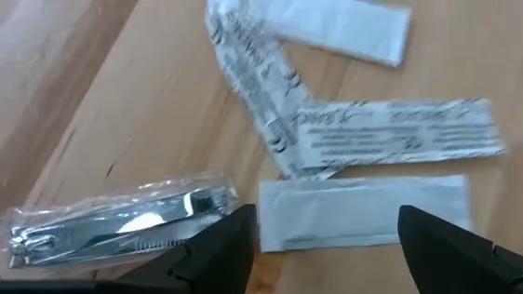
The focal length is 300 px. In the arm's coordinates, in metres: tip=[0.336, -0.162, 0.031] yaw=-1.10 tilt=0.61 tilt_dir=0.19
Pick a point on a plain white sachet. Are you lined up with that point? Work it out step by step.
Plain white sachet: pixel (363, 213)
Spot straight below the gripper: (317, 224)
Error right in the picture ≈ 0.020 m
Error up in the picture ≈ 0.004 m
Picture right, in the arm's axes = (cos(yaw), sin(yaw)) = (cos(-1.10), sin(-1.10)) = (0.454, -0.891)
Picture up, in the arm's axes = (-sin(yaw), cos(yaw)) = (0.891, 0.454)
Move = error right * picture right + error up * picture up = 0.020 * (0.454, -0.891) + 0.004 * (0.891, 0.454) = (0.013, -0.016) m
New position = tip + move = (0.336, -0.162) + (0.013, -0.016) = (0.349, -0.178) m
Distance to move = sqrt(0.013^2 + (-0.016)^2) = 0.021 m
Lined up (within 0.02 m)? 0.021 >= 0.02, so no
